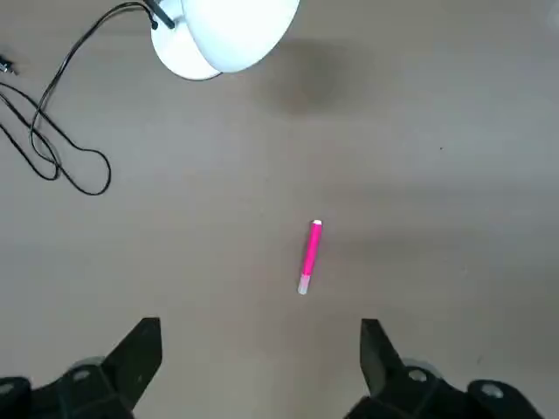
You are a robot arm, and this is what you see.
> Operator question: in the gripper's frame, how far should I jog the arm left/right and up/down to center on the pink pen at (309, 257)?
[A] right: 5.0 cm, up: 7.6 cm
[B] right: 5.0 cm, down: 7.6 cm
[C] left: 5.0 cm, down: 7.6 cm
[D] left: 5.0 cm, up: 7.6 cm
[B] right: 5.0 cm, down: 7.6 cm
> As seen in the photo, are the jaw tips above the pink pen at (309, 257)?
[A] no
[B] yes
[A] no
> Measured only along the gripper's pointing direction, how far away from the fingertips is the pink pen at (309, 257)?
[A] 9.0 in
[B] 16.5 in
[B] 16.5 in
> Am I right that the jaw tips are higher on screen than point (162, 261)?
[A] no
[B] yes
[A] no
